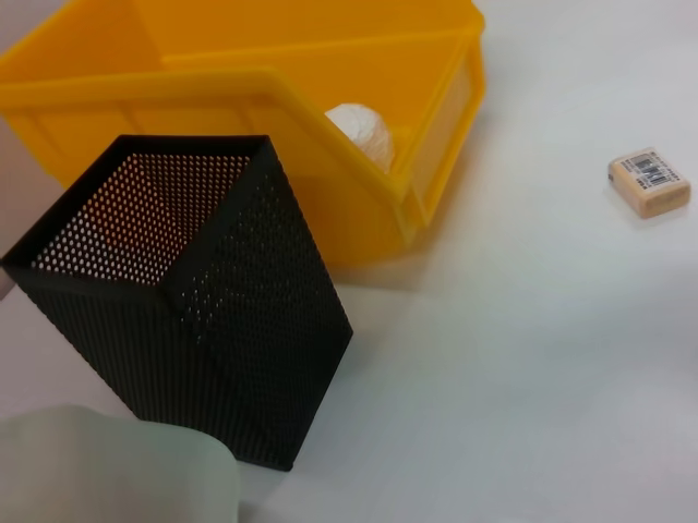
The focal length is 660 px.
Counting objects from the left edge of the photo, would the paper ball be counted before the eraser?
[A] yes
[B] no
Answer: A
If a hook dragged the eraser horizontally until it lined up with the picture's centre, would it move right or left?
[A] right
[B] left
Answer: B
